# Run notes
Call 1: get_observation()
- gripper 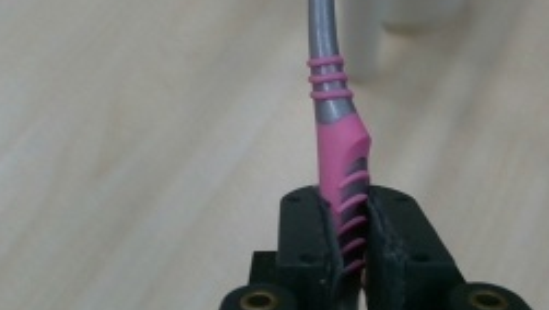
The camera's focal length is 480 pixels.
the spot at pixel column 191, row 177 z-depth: 23 centimetres
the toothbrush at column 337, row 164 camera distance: 10 centimetres
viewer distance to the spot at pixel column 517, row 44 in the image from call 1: 25 centimetres
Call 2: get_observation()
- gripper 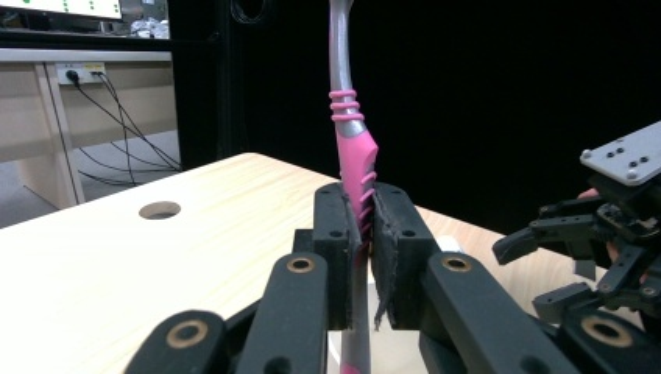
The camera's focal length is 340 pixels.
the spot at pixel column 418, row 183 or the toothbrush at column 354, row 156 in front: the toothbrush at column 354, row 156
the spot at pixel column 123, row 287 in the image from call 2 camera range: 31 centimetres
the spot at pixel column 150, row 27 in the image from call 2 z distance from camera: 181 centimetres
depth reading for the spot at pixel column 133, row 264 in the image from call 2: 34 centimetres
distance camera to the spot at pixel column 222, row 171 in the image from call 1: 23 centimetres
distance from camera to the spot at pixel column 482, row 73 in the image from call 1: 24 centimetres
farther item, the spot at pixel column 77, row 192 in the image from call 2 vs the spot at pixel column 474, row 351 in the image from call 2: the spot at pixel column 77, row 192 in the image from call 2
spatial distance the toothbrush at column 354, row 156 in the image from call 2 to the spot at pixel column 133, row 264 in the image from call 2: 32 centimetres
